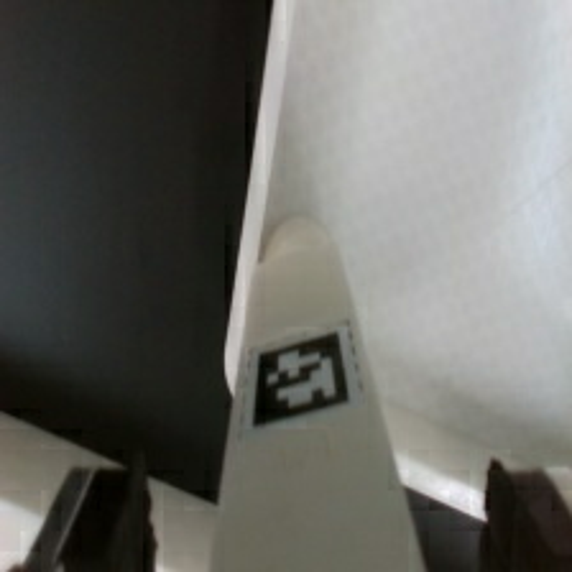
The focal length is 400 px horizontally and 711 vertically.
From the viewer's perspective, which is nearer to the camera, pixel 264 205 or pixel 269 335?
pixel 269 335

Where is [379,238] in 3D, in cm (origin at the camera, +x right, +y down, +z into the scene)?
(3.7, -1.0, 16.7)

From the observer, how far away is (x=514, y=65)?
15.4 centimetres

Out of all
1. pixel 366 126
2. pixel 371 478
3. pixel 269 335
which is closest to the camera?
pixel 371 478

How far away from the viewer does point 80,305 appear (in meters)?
0.174

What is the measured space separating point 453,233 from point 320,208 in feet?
0.181

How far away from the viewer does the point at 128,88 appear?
157 millimetres

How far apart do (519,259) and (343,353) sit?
113 mm

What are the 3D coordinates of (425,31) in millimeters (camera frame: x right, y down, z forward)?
(51, -53, 152)

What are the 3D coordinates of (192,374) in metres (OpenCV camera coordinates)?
(-0.043, 0.023, 0.180)

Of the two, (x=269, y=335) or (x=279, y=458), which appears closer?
(x=279, y=458)

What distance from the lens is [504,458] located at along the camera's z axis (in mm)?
185

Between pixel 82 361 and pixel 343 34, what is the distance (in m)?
0.135

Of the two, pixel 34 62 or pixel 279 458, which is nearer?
pixel 279 458

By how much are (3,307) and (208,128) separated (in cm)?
10.0

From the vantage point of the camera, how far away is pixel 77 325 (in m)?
0.175

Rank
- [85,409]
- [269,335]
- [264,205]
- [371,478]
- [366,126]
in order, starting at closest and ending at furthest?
1. [371,478]
2. [269,335]
3. [264,205]
4. [366,126]
5. [85,409]

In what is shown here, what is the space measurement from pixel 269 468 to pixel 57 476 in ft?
0.493

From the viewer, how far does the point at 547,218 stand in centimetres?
16.5

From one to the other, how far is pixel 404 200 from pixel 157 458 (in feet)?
0.421

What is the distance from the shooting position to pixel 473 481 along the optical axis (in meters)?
0.165

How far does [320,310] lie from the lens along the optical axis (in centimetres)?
11.0

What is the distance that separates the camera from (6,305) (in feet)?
0.570
